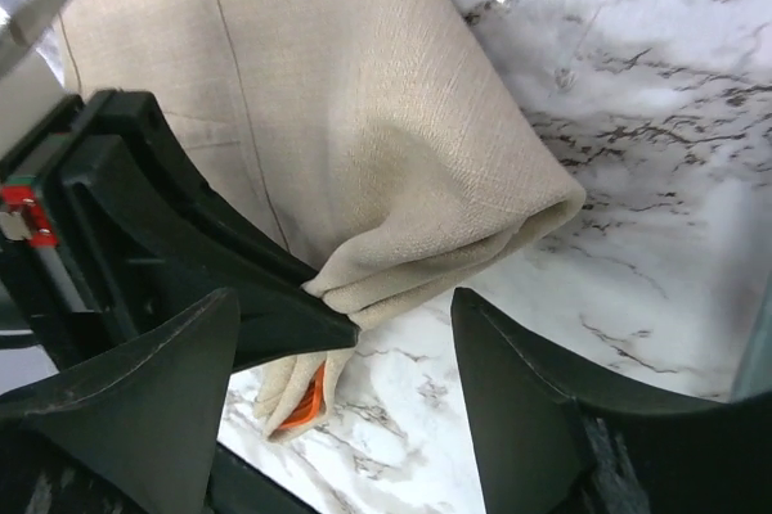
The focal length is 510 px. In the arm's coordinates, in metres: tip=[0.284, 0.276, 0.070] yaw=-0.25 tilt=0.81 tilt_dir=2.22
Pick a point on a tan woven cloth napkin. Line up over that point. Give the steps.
Tan woven cloth napkin: at (322, 81)
Spot straight below the gripper: (388, 274)
Offset right in the image: about -0.055 m
Offset up in the image: about 0.054 m
Image right, in the arm's axes = (cos(yaw), sin(yaw)) = (cos(-0.25), sin(-0.25)) = (0.969, -0.247)
Image up, in the arm's axes = (-sin(yaw), cos(yaw)) = (0.247, 0.969)
Move = offset right * image right + offset up * image up = -0.055 * (0.969, -0.247) + 0.054 * (0.247, 0.969) = (-0.040, 0.066) m
New position = tip + move = (0.284, 0.276) + (-0.040, 0.066) = (0.244, 0.342) m
Length of the move = sqrt((-0.040)^2 + 0.066^2) = 0.077 m
Lined up to begin with (within 0.02 m)? 0.077 >= 0.02, so no
